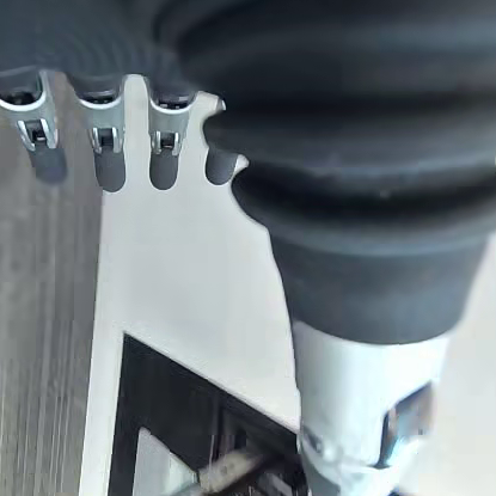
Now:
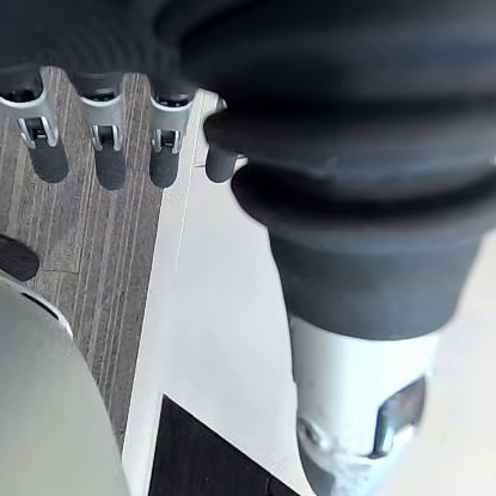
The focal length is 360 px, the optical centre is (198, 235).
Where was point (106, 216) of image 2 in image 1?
hidden
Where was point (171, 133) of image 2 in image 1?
on the gripper
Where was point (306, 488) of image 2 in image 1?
[255, 394]
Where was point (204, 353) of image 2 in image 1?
[162, 291]
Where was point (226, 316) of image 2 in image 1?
[181, 255]
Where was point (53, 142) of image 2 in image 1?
on the gripper
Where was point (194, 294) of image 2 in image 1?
[149, 238]
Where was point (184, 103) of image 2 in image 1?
on the gripper
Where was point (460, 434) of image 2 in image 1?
hidden
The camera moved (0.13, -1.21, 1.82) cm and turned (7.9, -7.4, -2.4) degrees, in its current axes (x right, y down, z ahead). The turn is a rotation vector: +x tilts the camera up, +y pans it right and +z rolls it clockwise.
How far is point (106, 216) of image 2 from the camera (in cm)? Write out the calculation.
Match in image 1: hidden, so can't triangulate
Estimated depth ≈ 65.4 cm
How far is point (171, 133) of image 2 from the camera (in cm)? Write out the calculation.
Match in image 1: it moves with the camera, so can't triangulate
Estimated depth ≈ 16.6 cm
